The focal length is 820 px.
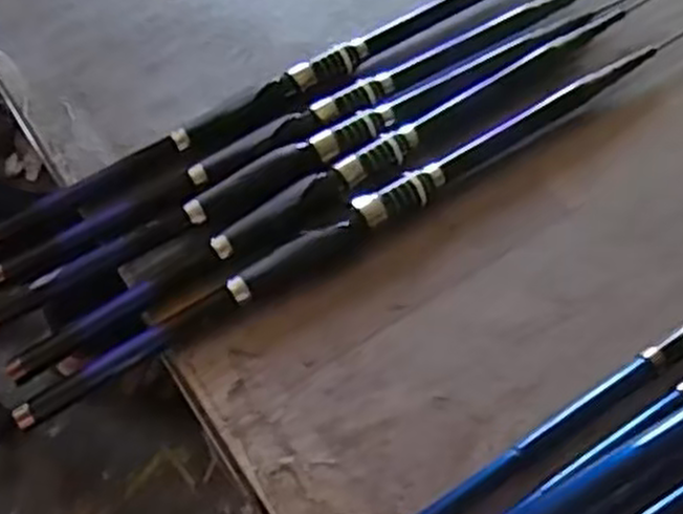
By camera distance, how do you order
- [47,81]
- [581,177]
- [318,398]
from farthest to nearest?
[47,81], [581,177], [318,398]

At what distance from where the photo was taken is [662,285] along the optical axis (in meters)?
0.604

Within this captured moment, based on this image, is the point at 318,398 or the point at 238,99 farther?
the point at 238,99

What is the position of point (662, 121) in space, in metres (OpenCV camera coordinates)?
(0.262, -0.111, 0.677)

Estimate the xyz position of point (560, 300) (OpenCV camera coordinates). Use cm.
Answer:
(15.9, 3.1, 59.9)

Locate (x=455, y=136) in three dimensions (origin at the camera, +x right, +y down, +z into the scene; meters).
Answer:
(0.091, -0.096, 0.663)

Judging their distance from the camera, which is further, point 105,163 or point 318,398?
point 105,163

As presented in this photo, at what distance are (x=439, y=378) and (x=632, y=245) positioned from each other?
0.185 metres

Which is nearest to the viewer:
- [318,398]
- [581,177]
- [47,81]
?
[318,398]

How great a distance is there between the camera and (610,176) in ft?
2.132

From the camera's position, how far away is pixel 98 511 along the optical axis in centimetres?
130.1

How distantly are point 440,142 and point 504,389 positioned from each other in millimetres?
211

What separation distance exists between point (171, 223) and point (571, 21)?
398mm

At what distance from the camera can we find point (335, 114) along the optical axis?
0.671 metres

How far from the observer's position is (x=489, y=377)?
1.846 ft

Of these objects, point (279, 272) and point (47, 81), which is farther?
point (47, 81)

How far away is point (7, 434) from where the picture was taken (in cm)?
136.9

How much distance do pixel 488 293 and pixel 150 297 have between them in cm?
25.0

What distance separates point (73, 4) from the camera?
0.780 m

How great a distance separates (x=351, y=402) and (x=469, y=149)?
0.226 m

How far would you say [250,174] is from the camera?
641mm

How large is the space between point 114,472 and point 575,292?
96.2 centimetres

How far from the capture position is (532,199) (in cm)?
64.0
